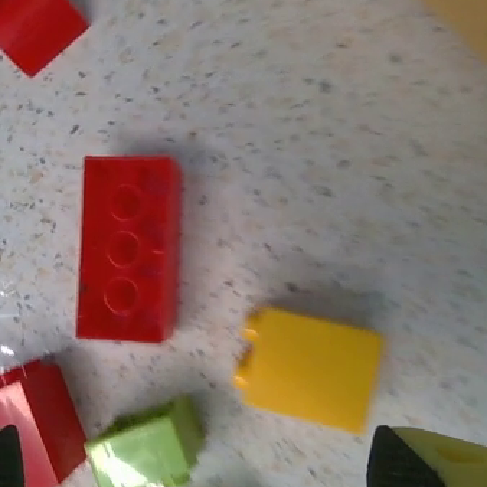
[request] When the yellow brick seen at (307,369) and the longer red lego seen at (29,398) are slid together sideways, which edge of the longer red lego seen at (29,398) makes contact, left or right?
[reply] right
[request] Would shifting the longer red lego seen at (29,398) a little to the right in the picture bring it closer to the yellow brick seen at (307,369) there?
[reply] yes
